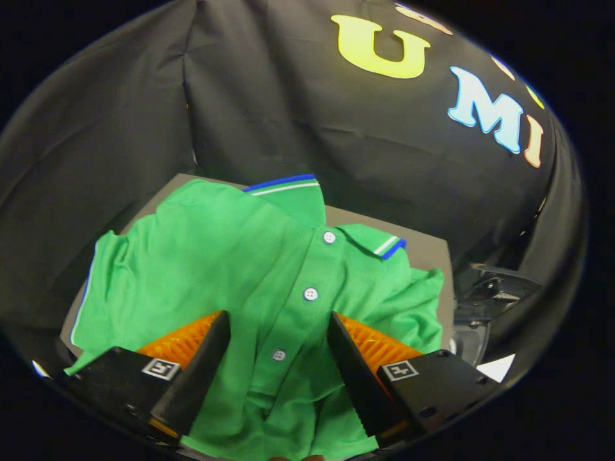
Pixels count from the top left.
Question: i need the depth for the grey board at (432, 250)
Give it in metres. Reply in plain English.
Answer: That's 0.204 m.

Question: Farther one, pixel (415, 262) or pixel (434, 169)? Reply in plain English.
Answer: My answer is pixel (434, 169).

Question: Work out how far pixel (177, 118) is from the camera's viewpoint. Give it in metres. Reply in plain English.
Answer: The camera is 0.435 m from pixel (177, 118).

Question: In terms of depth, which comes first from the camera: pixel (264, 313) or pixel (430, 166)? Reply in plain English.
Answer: Pixel (264, 313) is nearer the lens.

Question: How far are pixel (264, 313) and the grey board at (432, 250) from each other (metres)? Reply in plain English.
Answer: Straight line: 0.193 m.

